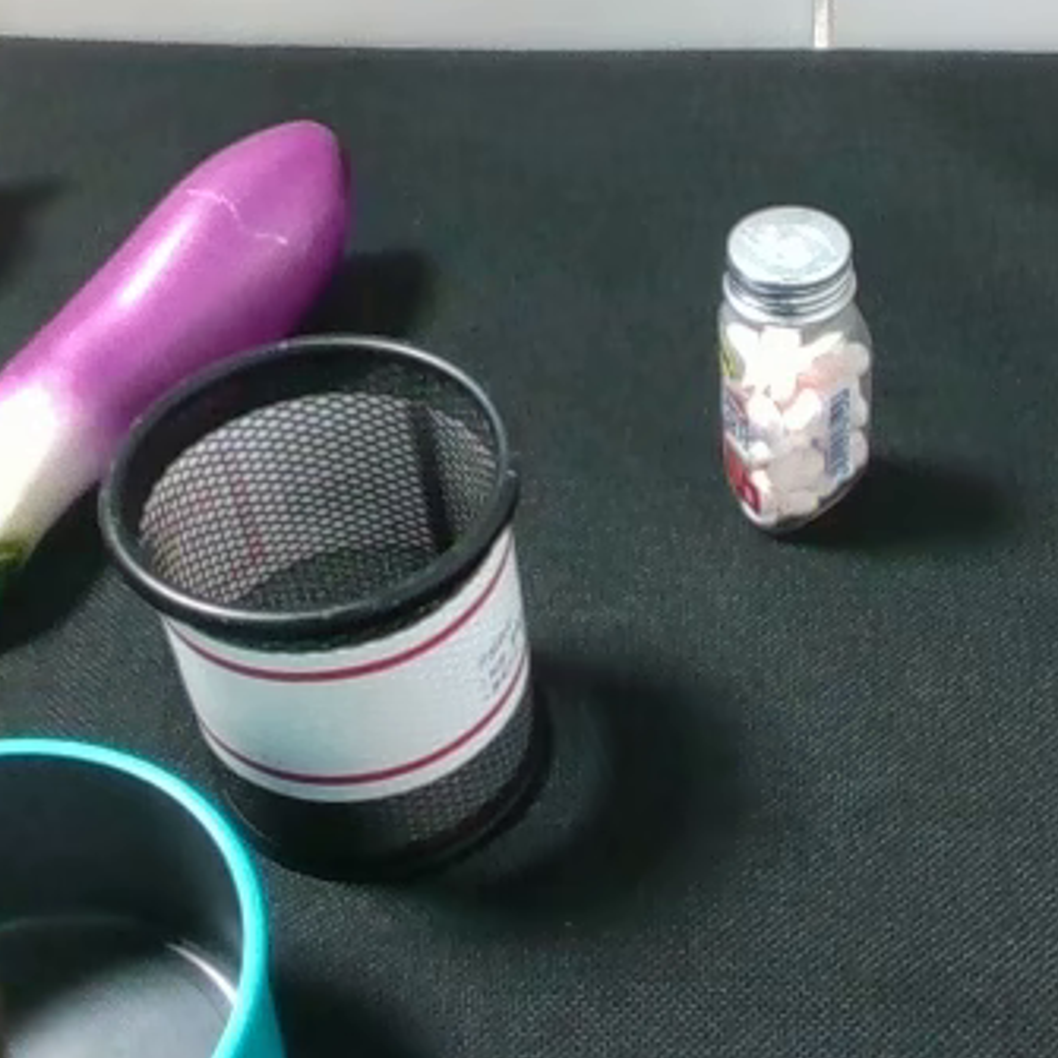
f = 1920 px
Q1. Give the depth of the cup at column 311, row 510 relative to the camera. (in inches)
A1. Roughly 17.2 in from the viewpoint.

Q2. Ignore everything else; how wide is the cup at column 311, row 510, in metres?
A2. The cup at column 311, row 510: about 0.076 m.

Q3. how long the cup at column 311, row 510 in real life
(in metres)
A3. Maybe 0.115 m.

